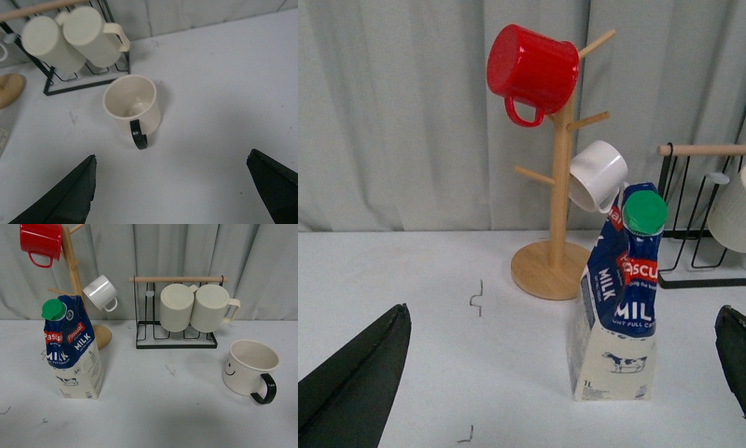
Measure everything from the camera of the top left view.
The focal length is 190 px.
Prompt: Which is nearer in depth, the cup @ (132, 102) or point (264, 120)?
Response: point (264, 120)

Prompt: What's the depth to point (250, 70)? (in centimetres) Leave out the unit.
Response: 40.6

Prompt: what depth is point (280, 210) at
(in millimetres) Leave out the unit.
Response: 78

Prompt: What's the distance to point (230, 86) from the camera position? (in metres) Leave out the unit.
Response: 0.392

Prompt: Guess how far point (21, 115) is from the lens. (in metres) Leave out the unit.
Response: 0.458

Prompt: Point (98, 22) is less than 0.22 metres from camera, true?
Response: no

